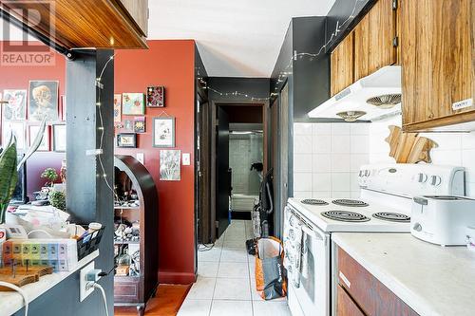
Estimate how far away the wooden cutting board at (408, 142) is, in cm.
166.8
